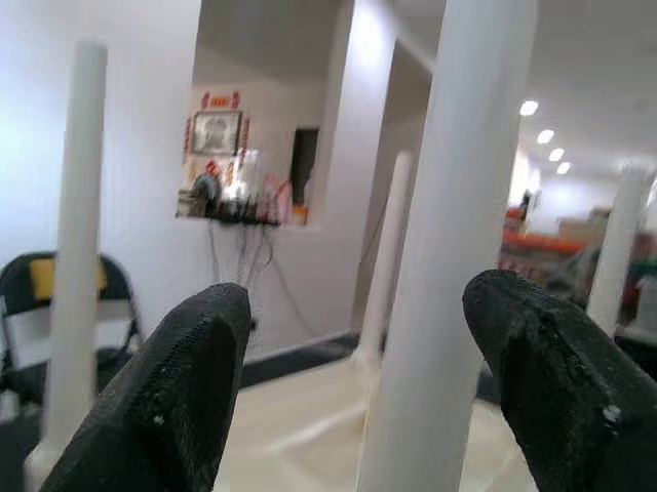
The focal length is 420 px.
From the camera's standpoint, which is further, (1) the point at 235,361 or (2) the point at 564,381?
(1) the point at 235,361

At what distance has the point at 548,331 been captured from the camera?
6.8 cm

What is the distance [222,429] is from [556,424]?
0.058 meters

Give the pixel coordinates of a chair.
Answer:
(20, 306)

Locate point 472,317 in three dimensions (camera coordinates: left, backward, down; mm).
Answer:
(-33, -98, 18)

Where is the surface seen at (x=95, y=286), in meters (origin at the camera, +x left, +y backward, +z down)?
(0.214, -0.374, 0.040)

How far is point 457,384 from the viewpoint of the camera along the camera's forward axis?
109 mm

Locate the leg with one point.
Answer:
(442,256)

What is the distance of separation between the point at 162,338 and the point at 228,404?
0.022 meters

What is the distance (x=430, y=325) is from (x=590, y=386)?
0.056 metres

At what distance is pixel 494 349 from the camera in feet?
0.274

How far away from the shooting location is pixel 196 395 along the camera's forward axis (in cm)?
6.7

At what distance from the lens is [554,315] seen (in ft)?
0.231

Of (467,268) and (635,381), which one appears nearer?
(635,381)

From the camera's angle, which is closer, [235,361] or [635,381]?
[635,381]

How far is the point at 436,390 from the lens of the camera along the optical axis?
111mm

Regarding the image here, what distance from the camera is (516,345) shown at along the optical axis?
0.074 m

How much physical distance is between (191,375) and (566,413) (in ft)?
0.191

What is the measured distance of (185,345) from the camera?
0.069 m
